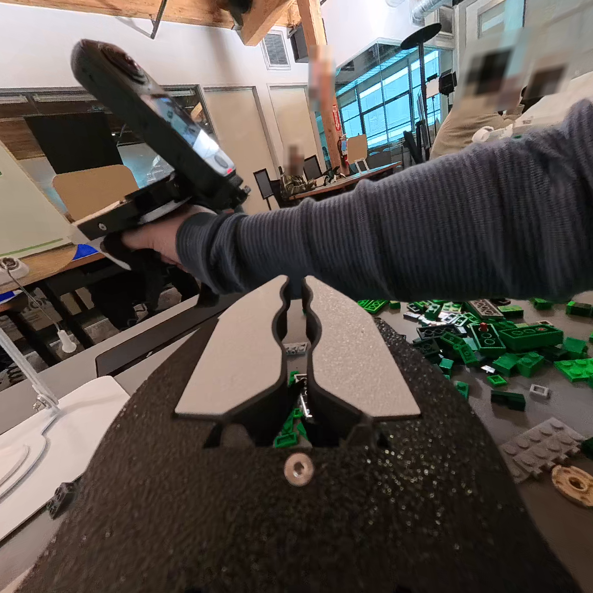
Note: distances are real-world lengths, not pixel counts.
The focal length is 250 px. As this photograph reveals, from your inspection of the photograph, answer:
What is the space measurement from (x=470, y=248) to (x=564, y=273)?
4.8cm

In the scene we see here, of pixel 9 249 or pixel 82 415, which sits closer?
pixel 9 249

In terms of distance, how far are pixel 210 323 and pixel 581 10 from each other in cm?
793.9

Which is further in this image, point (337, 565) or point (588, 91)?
point (588, 91)

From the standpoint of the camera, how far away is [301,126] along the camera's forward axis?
4669mm

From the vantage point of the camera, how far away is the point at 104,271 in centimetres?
134.0

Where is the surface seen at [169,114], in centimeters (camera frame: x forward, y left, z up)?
(18.0, 9.2, 13.2)

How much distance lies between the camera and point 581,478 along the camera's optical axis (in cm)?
11.6

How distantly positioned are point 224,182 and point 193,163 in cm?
2.4

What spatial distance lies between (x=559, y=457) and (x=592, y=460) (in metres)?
0.015

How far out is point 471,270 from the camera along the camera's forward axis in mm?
157

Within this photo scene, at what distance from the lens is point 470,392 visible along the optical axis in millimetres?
173

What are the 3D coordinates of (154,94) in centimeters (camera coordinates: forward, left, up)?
(18.0, 10.3, 14.7)

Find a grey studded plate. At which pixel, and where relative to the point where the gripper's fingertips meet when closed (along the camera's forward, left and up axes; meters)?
[542, 446], offset (-0.015, -0.127, -0.086)

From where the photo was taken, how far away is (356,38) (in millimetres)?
3788

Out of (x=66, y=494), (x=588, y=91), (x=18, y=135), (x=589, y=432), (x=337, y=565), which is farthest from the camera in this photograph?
(x=18, y=135)

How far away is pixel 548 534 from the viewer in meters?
0.105

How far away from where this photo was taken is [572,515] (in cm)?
10.8
